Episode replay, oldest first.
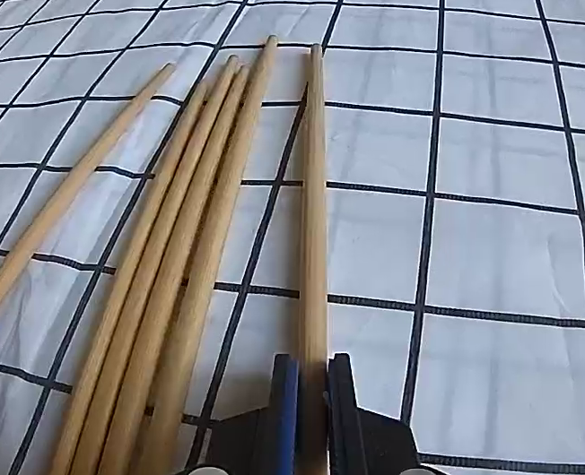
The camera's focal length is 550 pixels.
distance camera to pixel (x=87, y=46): 24.8 cm
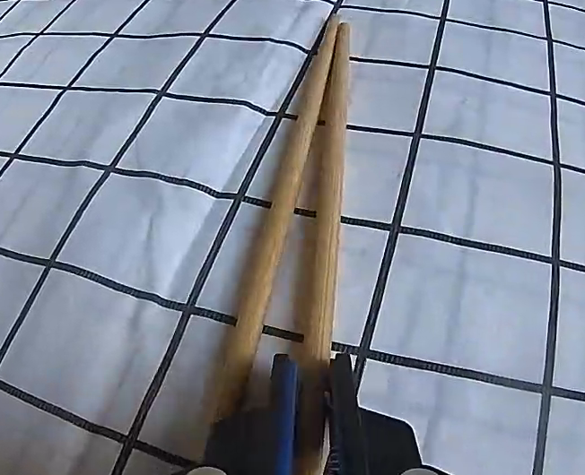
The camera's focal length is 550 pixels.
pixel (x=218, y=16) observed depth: 22.8 cm
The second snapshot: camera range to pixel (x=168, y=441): 12.2 cm
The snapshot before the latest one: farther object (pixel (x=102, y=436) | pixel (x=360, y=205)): pixel (x=360, y=205)
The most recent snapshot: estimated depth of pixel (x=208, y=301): 14.4 cm
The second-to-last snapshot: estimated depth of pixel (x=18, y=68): 24.9 cm
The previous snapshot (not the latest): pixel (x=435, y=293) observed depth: 14.0 cm
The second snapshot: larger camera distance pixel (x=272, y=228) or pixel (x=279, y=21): pixel (x=279, y=21)
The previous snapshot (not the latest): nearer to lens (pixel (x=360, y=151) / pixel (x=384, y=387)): pixel (x=384, y=387)
